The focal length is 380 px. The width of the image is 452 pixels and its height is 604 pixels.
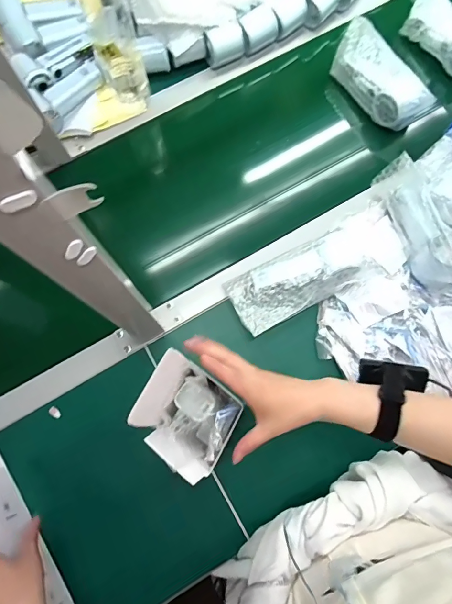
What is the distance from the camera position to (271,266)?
0.545m

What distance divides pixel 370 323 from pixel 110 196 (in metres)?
0.578

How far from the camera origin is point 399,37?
71.0 cm

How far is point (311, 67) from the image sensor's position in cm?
109.6

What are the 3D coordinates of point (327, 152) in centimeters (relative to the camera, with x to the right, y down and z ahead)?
(19.7, -29.0, 74.1)

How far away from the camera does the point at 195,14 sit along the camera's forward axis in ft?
2.048

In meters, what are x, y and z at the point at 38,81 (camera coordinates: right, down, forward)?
(-0.306, -0.361, 0.623)

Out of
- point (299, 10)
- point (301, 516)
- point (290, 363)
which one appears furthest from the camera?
point (299, 10)

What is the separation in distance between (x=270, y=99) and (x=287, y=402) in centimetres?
106.0

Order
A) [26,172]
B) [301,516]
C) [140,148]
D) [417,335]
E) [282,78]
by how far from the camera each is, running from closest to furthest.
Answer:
[26,172], [301,516], [417,335], [140,148], [282,78]

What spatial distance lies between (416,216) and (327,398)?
320 mm

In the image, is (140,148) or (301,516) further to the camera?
(140,148)

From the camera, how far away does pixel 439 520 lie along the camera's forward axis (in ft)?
1.159

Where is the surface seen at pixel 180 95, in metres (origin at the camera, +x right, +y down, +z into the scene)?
(-0.082, -0.370, 0.682)

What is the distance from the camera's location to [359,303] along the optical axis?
549mm

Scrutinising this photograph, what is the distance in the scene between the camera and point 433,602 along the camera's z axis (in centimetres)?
20.8

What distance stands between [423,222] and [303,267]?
0.185m

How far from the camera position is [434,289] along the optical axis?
0.556m

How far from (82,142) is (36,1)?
0.838 ft

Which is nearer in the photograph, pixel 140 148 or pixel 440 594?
pixel 440 594

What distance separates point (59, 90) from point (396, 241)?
590mm

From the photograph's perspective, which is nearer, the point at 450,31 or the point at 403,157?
the point at 403,157

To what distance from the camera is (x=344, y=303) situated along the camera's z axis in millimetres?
555
